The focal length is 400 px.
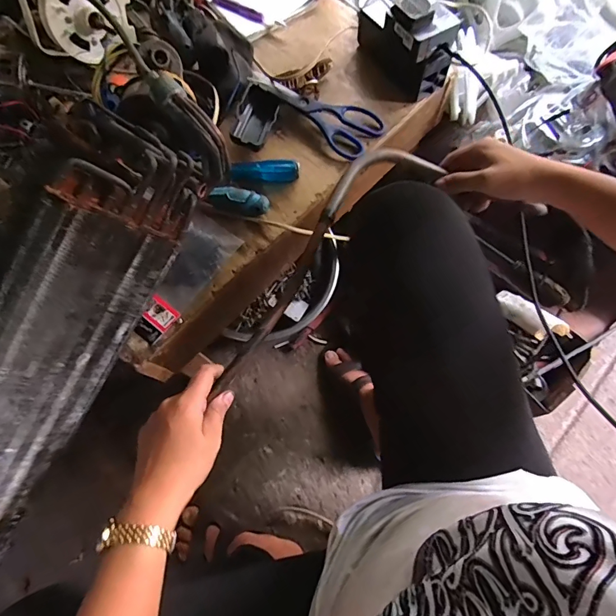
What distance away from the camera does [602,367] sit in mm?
808

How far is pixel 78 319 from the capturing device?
39.3 cm

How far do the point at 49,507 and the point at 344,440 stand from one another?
57.4 cm

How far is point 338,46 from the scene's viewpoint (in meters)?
0.651

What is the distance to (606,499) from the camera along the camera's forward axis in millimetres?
724

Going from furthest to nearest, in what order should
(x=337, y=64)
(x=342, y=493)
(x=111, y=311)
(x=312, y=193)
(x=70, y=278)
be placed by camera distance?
(x=342, y=493) > (x=337, y=64) > (x=312, y=193) > (x=111, y=311) > (x=70, y=278)

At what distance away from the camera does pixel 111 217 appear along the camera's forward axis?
35.9 cm

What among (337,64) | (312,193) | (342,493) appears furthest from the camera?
(342,493)

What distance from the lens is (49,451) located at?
465 millimetres

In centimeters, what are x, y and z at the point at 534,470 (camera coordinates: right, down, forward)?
(23.6, 17.0, 42.1)

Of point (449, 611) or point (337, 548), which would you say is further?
point (337, 548)

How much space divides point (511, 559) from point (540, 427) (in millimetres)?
635

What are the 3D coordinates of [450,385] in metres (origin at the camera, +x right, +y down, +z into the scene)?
(0.152, 0.083, 0.432)

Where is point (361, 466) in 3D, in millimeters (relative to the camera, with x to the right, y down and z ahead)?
(99, 295, 751)

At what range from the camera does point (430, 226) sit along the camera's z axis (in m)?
0.409

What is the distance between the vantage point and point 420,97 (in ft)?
1.983

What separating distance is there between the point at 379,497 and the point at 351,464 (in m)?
0.325

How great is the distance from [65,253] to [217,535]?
51.8cm

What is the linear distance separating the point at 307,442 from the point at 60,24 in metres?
0.764

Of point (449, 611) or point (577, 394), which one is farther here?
point (577, 394)

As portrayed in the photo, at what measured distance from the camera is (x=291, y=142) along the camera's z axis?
592 mm

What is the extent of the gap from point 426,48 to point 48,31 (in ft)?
1.718

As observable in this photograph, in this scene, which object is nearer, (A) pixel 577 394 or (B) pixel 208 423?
(B) pixel 208 423
